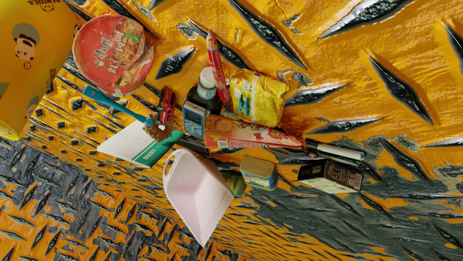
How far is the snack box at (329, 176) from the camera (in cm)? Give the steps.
Endpoints: (300, 167), (360, 190)
Actual size ≈ 15.4 cm
Size in the image = √((360 − 300)² + (190 − 167)²) = 64 px
Focal length ≈ 330 px
Depth = focal length × actual size ÷ size in the image = 330 × 15.4 ÷ 64 = 79.4 cm
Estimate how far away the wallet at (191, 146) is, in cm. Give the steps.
Endpoints: (176, 141), (208, 153)
Actual size ≈ 10.6 cm
Size in the image = √((208 − 176)² + (153 − 141)²) = 34 px
Depth = focal length × actual size ÷ size in the image = 330 × 10.6 ÷ 34 = 102.9 cm
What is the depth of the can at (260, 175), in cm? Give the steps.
Endpoints: (239, 167), (277, 177)
Actual size ≈ 11.4 cm
Size in the image = √((277 − 239)² + (177 − 167)²) = 39 px
Depth = focal length × actual size ÷ size in the image = 330 × 11.4 ÷ 39 = 96.5 cm
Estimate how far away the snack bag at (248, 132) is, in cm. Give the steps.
Endpoints: (204, 140), (304, 141)
Actual size ≈ 20.7 cm
Size in the image = √((304 − 204)² + (141 − 140)²) = 100 px
Depth = focal length × actual size ÷ size in the image = 330 × 20.7 ÷ 100 = 68.3 cm
